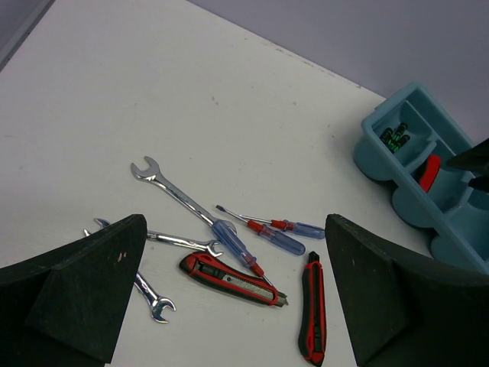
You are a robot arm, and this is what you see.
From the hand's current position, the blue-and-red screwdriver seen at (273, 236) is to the right.
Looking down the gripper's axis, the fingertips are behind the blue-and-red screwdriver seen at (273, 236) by 15.3 cm.
